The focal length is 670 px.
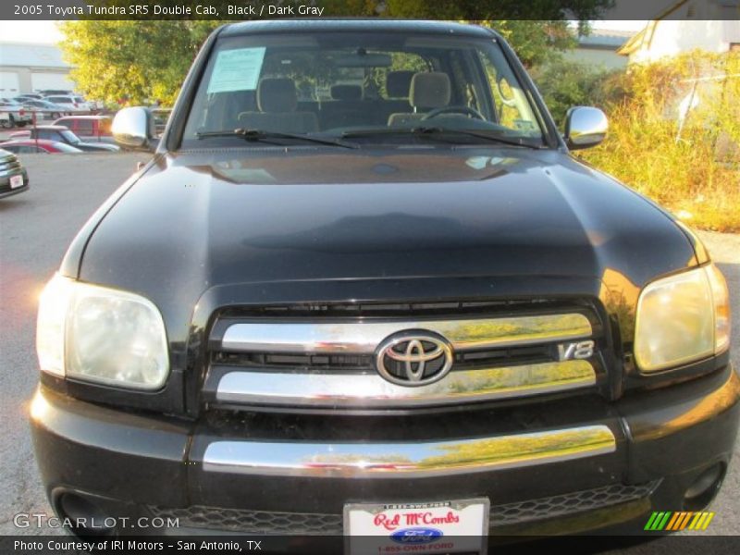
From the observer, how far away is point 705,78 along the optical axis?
9.48m

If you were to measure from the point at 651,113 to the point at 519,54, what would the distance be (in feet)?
29.9

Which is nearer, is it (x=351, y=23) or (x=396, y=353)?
(x=396, y=353)

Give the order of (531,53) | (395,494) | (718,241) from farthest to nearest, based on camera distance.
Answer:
1. (531,53)
2. (718,241)
3. (395,494)

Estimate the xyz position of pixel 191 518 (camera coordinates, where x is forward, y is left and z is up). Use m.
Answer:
(1.65, 0.43, -0.59)

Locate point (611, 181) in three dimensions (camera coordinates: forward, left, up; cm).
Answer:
(236, -85, 34)

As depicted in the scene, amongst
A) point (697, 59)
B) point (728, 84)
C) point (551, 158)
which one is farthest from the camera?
point (697, 59)

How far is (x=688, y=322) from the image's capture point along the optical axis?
1851 millimetres

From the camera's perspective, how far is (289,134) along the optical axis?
2754mm

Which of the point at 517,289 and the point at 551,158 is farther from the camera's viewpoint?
the point at 551,158

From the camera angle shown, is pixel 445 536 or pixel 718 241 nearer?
pixel 445 536

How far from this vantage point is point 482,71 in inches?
137

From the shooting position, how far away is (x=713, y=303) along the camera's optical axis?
6.26 feet

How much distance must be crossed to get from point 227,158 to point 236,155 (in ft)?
0.14

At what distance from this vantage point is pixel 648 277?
5.85 feet

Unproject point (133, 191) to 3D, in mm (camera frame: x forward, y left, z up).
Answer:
(2234, 783, 284)

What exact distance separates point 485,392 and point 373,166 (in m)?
1.01

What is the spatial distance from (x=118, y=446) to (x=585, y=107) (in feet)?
8.75

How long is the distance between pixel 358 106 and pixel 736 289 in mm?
3584

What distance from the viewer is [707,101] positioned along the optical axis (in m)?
8.41

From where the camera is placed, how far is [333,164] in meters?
2.40

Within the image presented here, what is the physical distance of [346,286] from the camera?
5.31 feet

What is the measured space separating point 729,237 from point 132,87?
20062 mm
